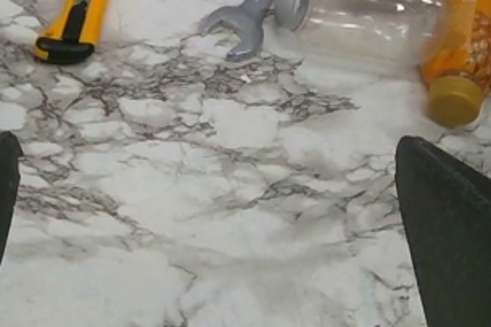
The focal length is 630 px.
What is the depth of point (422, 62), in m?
0.52
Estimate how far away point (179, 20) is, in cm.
49.4
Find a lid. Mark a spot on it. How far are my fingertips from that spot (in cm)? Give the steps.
Where the fingertips would meet: pixel (206, 150), depth ≈ 14.9 cm
Lid: pixel (453, 103), depth ≈ 48.3 cm
Forward = object depth - fingertip depth = 48.3 - 14.9 = 33.4 cm
Right of the fingertips ≈ 17.3 cm
Down from the fingertips ≈ 0.7 cm
Straight-line distance = √(forward² + right² + down²) = √(33.4² + 17.3² + 0.7²) = 37.6 cm
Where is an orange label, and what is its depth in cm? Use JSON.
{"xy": [475, 29], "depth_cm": 49.8}
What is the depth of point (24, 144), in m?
0.39
